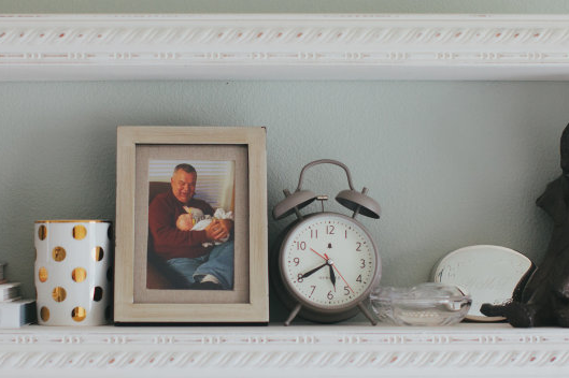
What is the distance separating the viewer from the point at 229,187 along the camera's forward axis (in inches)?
48.4

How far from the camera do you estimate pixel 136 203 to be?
3.99 ft

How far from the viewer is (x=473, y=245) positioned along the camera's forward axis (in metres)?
1.36

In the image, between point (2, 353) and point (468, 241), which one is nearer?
point (2, 353)

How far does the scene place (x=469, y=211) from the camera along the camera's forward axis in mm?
1370

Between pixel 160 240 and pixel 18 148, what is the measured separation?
1.02ft

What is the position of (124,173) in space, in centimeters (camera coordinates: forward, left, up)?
(121, 24, 2)

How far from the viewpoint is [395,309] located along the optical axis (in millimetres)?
1231

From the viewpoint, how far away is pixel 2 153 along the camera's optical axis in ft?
4.34

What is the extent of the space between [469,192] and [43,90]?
725mm

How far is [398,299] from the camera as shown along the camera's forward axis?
1225 mm

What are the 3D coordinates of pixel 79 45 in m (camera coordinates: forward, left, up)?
(1.17, 0.30, 0.21)

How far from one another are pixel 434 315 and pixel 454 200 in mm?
231

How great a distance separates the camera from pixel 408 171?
1.36m

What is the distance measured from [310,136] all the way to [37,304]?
1.67 feet

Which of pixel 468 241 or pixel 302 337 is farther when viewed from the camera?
pixel 468 241

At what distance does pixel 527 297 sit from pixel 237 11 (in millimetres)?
654

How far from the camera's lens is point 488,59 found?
1.21 meters

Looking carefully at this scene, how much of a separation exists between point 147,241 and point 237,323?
180 mm

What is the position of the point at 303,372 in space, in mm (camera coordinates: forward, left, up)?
(1158, -27, -258)
